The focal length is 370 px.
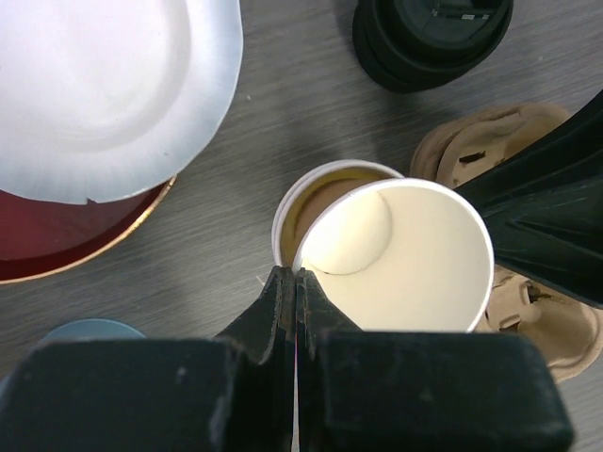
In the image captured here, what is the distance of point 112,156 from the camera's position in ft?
0.770

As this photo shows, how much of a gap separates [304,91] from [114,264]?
7.83 inches

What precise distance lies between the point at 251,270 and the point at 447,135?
0.586 feet

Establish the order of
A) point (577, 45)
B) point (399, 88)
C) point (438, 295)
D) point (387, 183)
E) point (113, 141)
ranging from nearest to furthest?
point (387, 183) < point (438, 295) < point (113, 141) < point (399, 88) < point (577, 45)

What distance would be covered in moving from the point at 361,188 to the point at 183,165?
14.0cm

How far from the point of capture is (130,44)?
244mm

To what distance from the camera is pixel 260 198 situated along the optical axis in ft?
0.962

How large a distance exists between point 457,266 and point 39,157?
24.9 cm

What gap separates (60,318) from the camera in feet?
0.952

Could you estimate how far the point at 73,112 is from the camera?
0.809 ft

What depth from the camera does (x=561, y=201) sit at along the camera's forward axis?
0.512 ft

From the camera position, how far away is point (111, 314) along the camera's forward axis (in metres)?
0.296

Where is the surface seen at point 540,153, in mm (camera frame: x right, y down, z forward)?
(116, -36, 178)

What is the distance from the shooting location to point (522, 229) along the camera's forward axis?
0.169 meters

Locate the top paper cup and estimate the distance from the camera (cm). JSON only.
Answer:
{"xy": [415, 254], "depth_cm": 19.9}

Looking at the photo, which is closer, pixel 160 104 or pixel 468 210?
pixel 468 210

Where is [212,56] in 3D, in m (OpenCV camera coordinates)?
(-0.056, -0.106, 0.229)

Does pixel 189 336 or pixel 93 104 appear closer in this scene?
pixel 93 104
